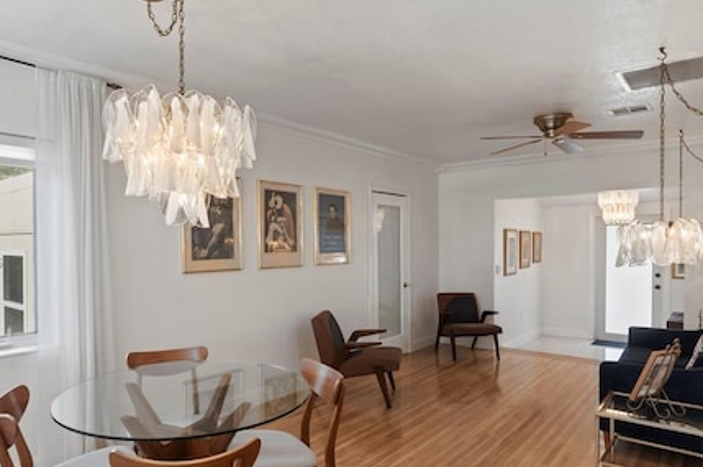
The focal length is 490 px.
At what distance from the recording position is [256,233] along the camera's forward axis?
14.9ft

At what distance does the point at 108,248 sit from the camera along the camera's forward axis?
3.32m

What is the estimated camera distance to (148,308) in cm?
362

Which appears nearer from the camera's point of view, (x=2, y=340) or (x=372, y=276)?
(x=2, y=340)

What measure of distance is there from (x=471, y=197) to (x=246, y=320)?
13.8 feet

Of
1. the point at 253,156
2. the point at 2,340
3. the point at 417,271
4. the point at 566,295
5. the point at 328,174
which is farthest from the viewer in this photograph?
the point at 566,295

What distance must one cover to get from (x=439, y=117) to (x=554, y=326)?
568cm

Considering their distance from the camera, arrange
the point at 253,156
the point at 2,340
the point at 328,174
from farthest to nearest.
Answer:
the point at 328,174
the point at 2,340
the point at 253,156

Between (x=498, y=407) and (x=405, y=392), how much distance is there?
36.0 inches

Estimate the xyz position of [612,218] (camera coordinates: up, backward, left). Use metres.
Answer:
(0.14, -5.49, -2.76)

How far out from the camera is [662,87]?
393cm

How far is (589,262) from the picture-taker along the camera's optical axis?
8.65 meters

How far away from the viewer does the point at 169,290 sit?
3775mm

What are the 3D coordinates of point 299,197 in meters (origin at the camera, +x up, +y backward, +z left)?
(0.36, -5.06, 0.55)

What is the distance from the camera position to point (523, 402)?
15.5 ft

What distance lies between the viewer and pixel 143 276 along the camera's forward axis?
3.60m

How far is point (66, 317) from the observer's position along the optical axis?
9.82 ft

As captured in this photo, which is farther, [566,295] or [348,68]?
[566,295]

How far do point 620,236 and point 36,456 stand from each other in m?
4.41

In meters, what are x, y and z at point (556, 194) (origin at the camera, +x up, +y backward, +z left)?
(0.49, -6.70, -2.65)

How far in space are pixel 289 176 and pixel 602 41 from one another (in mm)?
2850

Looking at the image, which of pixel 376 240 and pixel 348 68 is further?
pixel 376 240

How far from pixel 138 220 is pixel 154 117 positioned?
1807 mm
